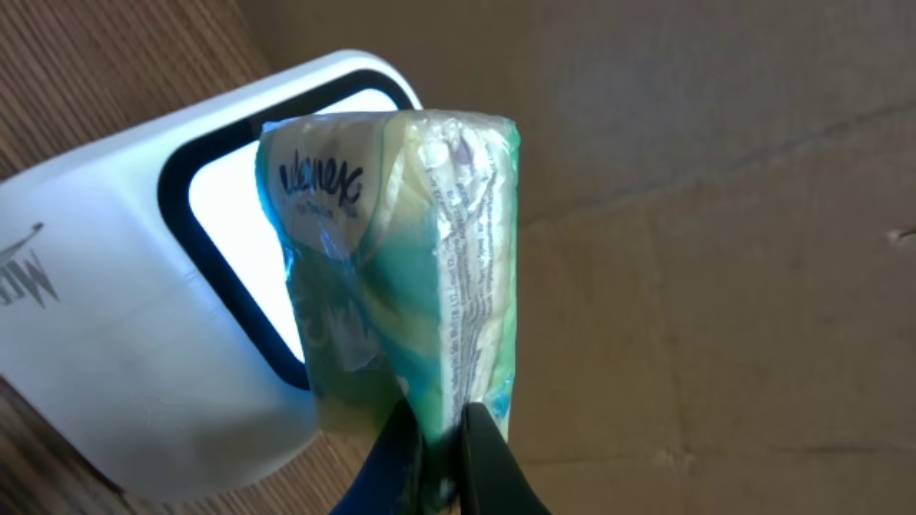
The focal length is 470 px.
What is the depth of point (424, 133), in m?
0.075
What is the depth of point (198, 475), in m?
0.118
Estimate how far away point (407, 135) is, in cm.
7.4
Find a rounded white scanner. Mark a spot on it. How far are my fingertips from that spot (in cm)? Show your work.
Where the fingertips would meet: pixel (452, 426), depth ~ 9.5 cm
Rounded white scanner: pixel (150, 349), depth ~ 10.1 cm
Ahead = object depth - fingertip depth = 10.1 - 9.5 = 0.6 cm
Right of the fingertips ~ -6.6 cm
Down from the fingertips ~ -1.4 cm
Distance = sqrt(ahead**2 + right**2 + down**2) = sqrt(0.6**2 + (-6.6)**2 + (-1.4)**2) = 6.8 cm
